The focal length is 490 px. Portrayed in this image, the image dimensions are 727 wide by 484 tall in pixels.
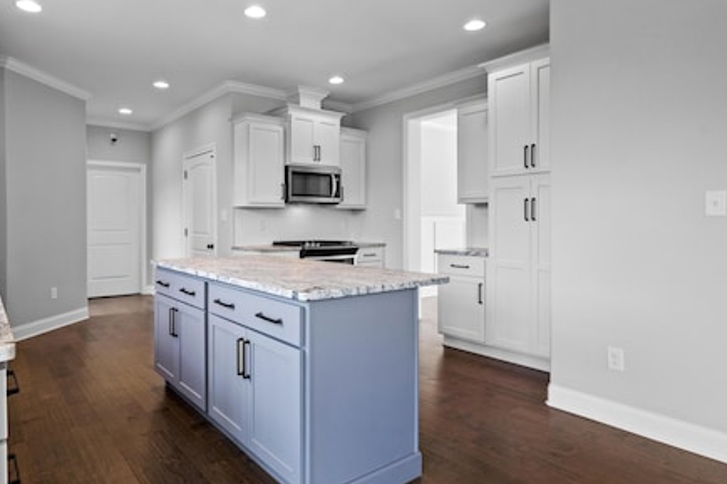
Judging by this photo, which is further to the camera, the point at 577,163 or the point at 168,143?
the point at 168,143

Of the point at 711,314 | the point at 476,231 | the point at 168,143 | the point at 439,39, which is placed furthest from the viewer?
the point at 168,143

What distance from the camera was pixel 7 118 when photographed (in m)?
4.02

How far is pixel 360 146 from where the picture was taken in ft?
19.4

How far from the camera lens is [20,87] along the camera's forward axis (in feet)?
13.7

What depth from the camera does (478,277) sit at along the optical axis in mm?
4154

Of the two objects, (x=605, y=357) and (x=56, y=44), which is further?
(x=56, y=44)

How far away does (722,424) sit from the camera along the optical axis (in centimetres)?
252

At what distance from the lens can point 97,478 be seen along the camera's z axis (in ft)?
6.81

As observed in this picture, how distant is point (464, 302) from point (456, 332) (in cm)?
29

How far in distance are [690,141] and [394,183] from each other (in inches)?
133

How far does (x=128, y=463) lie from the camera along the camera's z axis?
221 cm

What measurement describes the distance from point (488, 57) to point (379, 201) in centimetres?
205

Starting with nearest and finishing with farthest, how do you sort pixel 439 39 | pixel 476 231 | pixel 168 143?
pixel 439 39, pixel 476 231, pixel 168 143

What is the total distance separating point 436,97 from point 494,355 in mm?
2686

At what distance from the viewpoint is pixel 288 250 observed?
4.90m

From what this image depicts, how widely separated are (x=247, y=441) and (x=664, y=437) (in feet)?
6.88

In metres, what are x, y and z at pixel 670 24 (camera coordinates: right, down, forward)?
(1.53, -1.10, 2.59)

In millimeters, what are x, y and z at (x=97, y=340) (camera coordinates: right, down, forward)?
(-2458, 913, 4274)

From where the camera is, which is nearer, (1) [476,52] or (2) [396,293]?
(2) [396,293]

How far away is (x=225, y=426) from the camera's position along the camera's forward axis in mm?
2376

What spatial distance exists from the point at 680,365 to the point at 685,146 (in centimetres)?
109

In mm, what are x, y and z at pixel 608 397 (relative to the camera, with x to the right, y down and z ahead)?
(1337, 857, 2883)
